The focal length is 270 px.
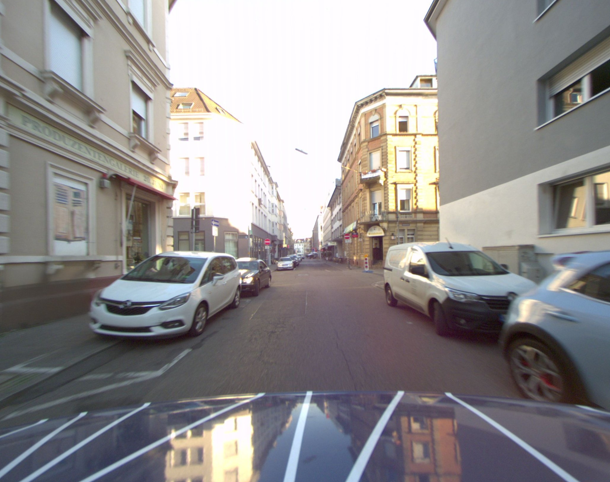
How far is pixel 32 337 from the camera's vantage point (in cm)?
523

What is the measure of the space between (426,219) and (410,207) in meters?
1.83

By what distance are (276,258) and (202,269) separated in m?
52.4

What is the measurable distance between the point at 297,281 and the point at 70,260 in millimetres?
10490

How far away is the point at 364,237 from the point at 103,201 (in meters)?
22.5

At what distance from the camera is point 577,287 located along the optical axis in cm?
230

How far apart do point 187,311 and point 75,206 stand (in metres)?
5.01

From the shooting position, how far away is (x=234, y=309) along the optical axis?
787cm

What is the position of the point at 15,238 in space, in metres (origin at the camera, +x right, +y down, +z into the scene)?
(-5.91, -0.04, 5.66)

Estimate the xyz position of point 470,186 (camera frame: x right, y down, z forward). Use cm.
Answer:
(583, -190, 951)

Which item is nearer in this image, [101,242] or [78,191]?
[78,191]

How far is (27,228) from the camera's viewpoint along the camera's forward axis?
5900 millimetres

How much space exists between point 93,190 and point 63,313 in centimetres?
346

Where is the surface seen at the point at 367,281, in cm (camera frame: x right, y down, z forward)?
(362, 236, 1528)

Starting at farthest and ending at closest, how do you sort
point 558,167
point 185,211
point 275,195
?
point 275,195 → point 185,211 → point 558,167

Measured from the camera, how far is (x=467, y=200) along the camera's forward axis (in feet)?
31.7

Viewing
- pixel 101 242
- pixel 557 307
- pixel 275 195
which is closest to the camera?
pixel 557 307

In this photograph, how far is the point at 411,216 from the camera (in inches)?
991

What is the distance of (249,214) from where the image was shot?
28.8 meters

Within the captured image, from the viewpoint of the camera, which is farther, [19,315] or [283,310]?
[283,310]

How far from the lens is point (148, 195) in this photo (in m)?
10.4

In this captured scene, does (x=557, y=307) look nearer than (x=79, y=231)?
Yes

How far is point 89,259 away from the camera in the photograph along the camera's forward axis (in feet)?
24.6
